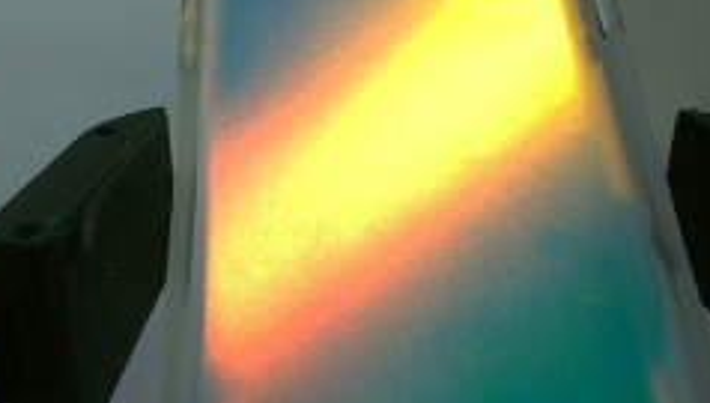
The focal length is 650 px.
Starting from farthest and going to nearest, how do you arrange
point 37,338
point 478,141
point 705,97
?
point 705,97
point 478,141
point 37,338

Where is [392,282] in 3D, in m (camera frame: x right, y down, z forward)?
(0.005, 0.010, 0.082)

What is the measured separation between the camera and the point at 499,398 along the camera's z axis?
0.254 feet

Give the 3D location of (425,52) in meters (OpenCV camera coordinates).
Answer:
(0.011, -0.023, 0.096)

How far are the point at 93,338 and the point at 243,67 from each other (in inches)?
1.70

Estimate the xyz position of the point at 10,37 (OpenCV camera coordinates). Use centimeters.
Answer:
(-10.7, -5.1, 19.6)

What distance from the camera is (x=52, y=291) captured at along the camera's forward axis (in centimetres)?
6.7

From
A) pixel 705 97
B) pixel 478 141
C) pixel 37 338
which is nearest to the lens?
pixel 37 338

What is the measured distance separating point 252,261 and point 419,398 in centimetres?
2.6

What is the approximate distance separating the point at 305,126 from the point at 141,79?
134 mm

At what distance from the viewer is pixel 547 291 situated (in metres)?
0.08

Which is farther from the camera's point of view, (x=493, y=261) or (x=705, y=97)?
(x=705, y=97)

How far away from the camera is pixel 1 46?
0.19 meters

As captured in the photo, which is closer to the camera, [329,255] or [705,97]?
[329,255]

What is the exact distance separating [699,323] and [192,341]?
6.2 centimetres

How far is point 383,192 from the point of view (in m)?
0.09

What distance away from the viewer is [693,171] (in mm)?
92

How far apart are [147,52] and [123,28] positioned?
0.01 m

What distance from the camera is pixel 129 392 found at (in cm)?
14.3

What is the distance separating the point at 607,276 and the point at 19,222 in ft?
0.22

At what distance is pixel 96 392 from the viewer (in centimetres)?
7.7

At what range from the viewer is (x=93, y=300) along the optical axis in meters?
0.07
